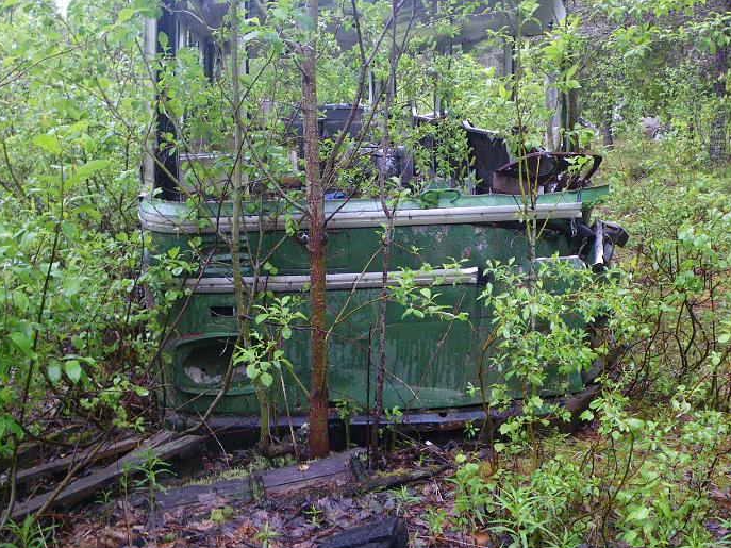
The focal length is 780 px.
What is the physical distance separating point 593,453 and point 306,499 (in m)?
1.59

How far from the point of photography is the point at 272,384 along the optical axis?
201 inches

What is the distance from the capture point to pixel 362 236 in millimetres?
4879

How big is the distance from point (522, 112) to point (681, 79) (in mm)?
12509

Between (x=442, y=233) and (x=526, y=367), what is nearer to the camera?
(x=526, y=367)

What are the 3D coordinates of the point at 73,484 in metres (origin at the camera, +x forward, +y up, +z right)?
(4.61, -1.22, -1.69)

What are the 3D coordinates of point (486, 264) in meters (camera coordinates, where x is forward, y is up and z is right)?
(4.86, 0.06, 0.76)

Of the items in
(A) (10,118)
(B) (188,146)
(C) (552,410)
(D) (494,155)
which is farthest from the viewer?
(D) (494,155)

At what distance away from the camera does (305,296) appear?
16.1 ft

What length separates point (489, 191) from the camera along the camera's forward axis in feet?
23.6

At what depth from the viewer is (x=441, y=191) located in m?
5.00

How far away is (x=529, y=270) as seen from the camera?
16.0 ft

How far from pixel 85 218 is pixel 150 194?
31.0 inches

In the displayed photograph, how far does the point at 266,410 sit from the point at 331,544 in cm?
116

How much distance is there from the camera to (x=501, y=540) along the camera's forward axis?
3868mm

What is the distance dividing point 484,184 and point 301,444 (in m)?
3.46

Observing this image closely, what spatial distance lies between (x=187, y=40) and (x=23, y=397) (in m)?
3.32

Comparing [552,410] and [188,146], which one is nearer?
[552,410]

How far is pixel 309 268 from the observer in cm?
493

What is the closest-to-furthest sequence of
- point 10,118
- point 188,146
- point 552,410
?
1. point 552,410
2. point 188,146
3. point 10,118

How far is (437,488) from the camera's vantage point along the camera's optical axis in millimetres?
4507

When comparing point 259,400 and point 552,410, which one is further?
point 259,400

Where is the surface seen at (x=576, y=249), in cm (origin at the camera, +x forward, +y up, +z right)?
(506, 16, 138)
